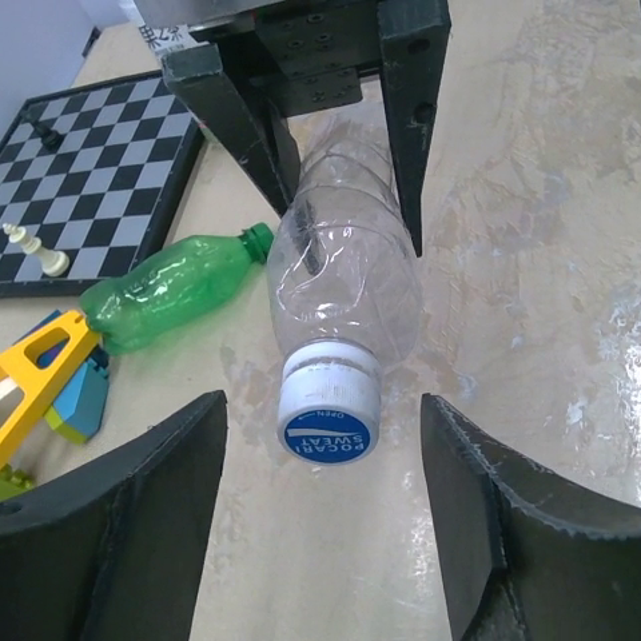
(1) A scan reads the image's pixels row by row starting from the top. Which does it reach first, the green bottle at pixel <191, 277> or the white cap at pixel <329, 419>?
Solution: the green bottle
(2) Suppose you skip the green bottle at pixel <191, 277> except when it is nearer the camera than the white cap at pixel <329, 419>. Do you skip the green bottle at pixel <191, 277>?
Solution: yes
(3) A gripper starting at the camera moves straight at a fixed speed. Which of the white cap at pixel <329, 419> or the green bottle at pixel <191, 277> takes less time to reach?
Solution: the white cap
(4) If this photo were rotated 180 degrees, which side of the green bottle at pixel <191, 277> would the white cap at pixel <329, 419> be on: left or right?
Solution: left
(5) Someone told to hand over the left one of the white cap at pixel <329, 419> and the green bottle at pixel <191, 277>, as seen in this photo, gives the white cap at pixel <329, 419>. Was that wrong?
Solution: yes
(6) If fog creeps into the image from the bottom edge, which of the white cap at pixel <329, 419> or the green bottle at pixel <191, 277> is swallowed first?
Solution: the white cap
